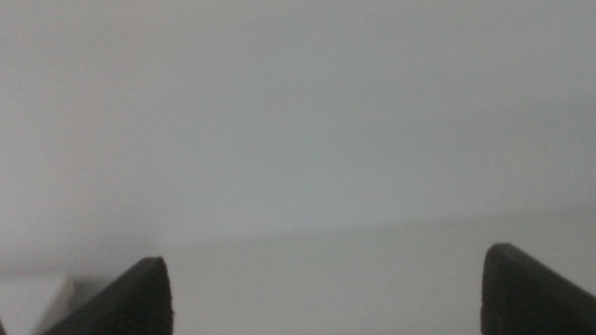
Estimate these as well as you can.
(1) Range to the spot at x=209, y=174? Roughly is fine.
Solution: 658 millimetres
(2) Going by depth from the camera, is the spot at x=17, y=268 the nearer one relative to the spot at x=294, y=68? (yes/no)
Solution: No
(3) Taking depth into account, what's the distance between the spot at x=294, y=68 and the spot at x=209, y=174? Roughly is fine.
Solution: 174 millimetres
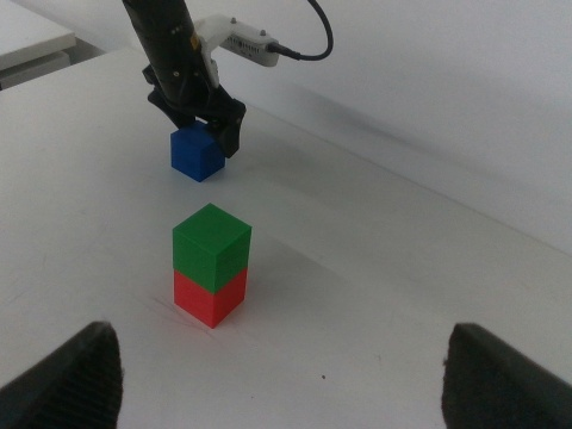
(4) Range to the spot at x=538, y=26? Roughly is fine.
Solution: 589 millimetres
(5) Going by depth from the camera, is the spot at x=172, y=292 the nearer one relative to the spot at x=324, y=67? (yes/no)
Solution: Yes
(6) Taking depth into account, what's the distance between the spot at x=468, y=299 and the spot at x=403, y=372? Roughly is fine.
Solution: 137 millimetres
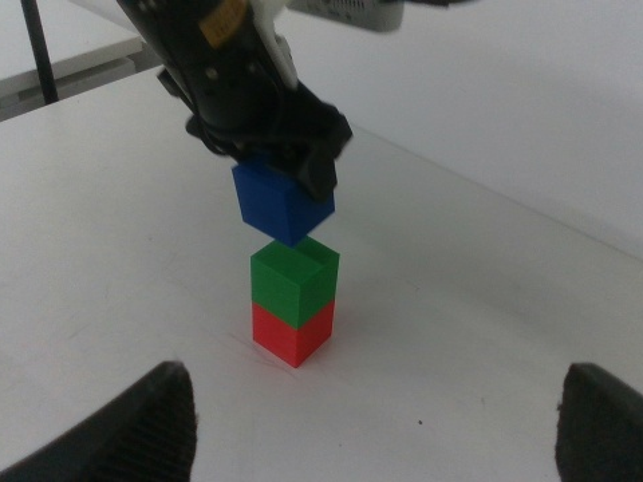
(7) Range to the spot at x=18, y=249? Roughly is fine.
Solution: 600 millimetres
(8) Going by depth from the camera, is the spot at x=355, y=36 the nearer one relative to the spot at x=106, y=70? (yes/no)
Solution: Yes
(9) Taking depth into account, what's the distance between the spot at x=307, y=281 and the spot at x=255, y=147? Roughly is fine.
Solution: 135 millimetres
